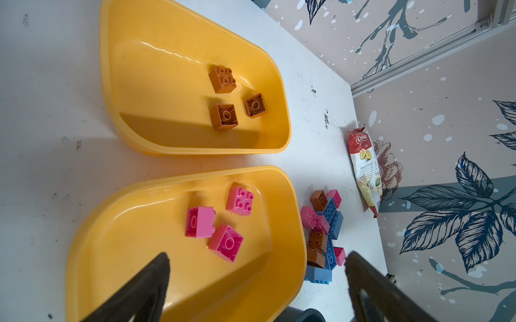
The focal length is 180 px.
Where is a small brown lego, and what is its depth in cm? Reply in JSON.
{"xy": [221, 76], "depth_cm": 28.3}
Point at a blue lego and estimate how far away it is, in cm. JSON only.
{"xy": [336, 223], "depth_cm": 41.1}
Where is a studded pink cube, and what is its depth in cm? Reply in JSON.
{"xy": [240, 198], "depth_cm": 26.0}
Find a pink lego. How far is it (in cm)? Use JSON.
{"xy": [201, 215], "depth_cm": 20.4}
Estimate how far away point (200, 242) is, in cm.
22.8
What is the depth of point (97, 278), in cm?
16.0
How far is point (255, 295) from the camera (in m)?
0.239
